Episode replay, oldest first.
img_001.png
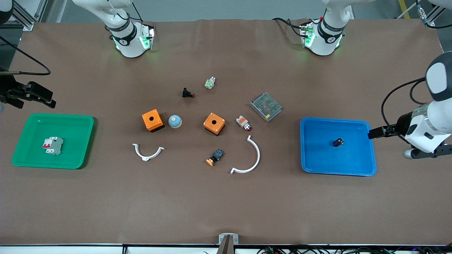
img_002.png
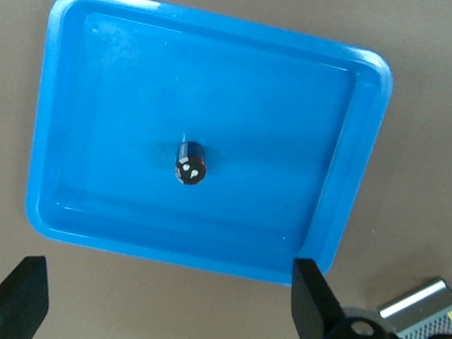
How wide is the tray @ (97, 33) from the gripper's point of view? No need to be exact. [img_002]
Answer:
33 cm
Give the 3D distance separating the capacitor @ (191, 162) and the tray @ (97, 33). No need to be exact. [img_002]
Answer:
16 cm
